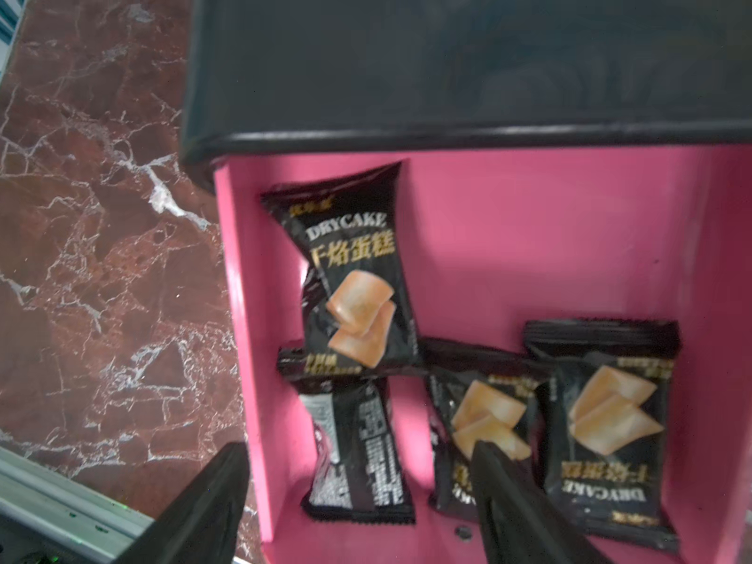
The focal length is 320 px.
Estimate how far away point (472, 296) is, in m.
0.134
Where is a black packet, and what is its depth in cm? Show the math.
Pixel: (602, 468)
Edges: (600, 535), (601, 319)
Size in the image = sqrt((601 - 600)^2 + (535 - 319)^2) = 216 px
Actual size: about 8.2 cm
Distance = focal length * actual size / size in the image = 320 * 8.2 / 216 = 12.1 cm
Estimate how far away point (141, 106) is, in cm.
30.8
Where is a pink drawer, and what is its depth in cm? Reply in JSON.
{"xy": [652, 231], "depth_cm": 11.7}
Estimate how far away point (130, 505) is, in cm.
27.4
